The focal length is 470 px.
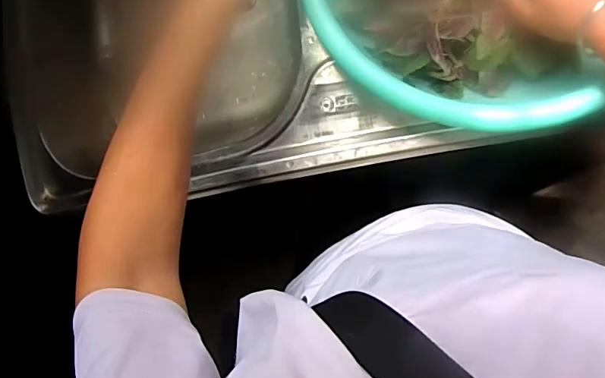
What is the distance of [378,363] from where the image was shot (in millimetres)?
186

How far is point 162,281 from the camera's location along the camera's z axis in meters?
0.30

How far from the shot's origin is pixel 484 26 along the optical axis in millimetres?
386

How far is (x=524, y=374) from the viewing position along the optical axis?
16.3cm

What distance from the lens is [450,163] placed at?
1280 millimetres

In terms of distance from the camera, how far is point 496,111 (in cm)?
35.1

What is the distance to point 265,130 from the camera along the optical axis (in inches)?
18.49

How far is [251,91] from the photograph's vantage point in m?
0.62

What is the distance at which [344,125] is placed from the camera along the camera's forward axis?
1.470ft
